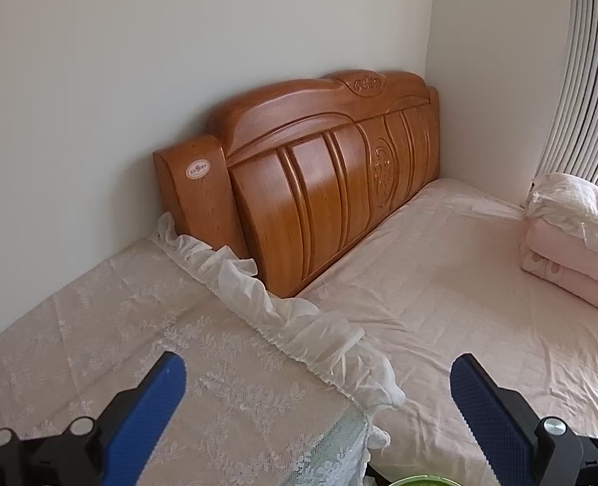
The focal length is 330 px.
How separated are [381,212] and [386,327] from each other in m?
0.54

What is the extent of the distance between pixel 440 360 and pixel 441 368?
27 millimetres

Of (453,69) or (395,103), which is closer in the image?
(395,103)

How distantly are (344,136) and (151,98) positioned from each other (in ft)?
1.95

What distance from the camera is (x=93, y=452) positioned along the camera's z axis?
2.40 inches

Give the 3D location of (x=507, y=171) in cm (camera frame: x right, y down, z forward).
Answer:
(110.7, -41.1, 147.8)

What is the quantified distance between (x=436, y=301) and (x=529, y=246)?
480 mm

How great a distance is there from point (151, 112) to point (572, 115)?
212.3 cm

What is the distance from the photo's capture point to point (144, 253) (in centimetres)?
66.1

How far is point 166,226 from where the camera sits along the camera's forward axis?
69.1cm

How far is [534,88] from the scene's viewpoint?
1.17 metres

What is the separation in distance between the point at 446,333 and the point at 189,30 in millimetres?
1027

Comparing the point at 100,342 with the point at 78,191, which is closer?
the point at 100,342

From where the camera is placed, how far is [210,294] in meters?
0.54

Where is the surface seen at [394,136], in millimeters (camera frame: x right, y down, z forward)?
(370, -427, 1206)

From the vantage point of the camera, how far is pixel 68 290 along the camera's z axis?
22.23 inches

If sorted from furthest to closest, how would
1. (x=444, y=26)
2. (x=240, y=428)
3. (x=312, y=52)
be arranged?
(x=444, y=26)
(x=312, y=52)
(x=240, y=428)

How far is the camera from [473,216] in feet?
4.47

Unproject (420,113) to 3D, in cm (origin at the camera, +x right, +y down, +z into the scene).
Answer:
(55.3, -61.3, 137.1)

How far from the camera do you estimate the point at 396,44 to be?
3.991 feet

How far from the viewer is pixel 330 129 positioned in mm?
943

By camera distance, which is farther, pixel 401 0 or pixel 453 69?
pixel 453 69

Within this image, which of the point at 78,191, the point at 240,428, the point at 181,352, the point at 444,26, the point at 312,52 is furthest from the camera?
the point at 444,26
